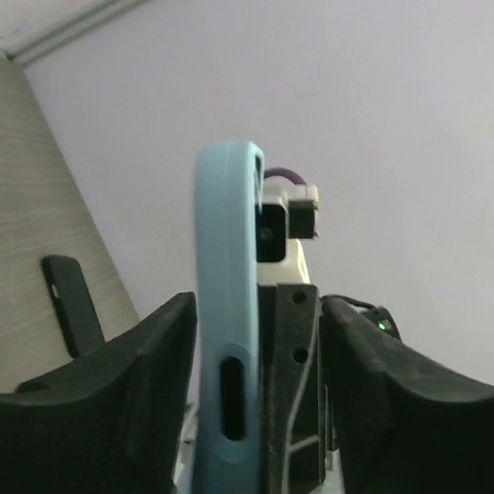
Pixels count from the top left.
tool tip to the blue case at (230,177):
4.8 centimetres
